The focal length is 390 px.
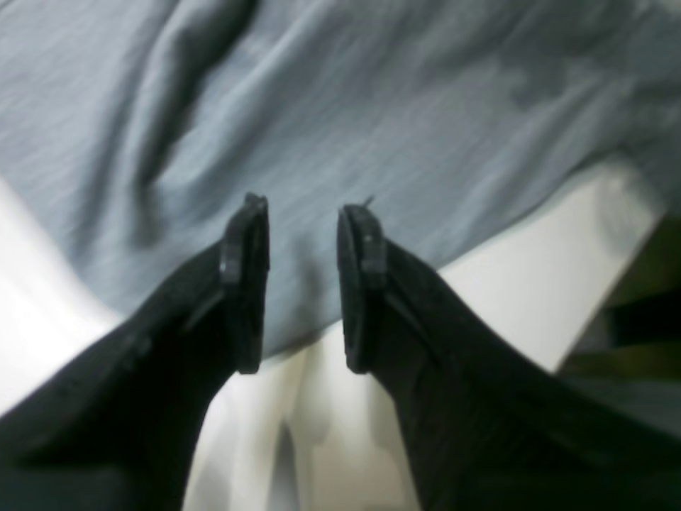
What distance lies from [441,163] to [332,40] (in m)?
0.09

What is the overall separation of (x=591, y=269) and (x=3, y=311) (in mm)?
301

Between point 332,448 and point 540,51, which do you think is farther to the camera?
point 540,51

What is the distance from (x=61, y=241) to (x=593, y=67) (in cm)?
32.8

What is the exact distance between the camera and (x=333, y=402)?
18.1cm

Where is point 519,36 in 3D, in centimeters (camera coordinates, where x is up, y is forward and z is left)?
(13.5, 24.7, -10.9)

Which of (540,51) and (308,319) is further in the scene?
(540,51)

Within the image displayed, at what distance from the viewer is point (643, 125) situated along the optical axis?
0.872ft

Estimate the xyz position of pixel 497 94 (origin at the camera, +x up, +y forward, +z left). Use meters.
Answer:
(0.096, 0.240, -0.094)

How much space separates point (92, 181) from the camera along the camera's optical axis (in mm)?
168

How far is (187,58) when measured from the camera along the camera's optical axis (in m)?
0.19

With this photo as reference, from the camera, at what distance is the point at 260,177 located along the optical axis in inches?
7.48

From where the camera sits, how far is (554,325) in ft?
0.74

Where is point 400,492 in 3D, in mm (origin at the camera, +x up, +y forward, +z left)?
(-112, 183, -28)

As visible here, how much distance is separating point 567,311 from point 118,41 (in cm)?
27.6

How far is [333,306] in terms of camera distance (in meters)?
0.19

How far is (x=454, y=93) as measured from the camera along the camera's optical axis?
23.2 centimetres

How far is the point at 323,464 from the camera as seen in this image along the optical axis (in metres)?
0.17

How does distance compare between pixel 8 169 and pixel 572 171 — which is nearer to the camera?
pixel 8 169

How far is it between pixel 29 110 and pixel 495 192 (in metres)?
0.24

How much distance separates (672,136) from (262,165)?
272 millimetres
